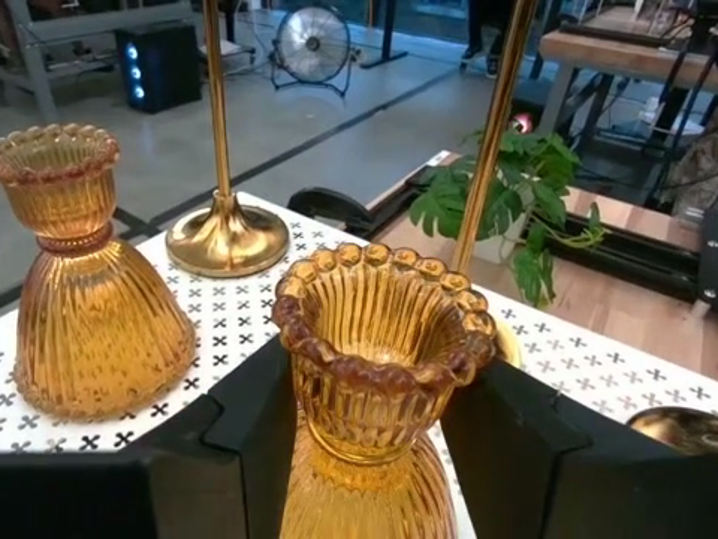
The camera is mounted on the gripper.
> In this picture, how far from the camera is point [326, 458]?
~99 mm
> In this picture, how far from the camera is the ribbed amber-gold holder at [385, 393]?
~75 mm
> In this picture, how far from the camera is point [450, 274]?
~98 mm
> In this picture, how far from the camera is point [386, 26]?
~4222 mm
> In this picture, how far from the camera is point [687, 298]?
~488 mm
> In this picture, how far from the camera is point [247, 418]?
~66 mm
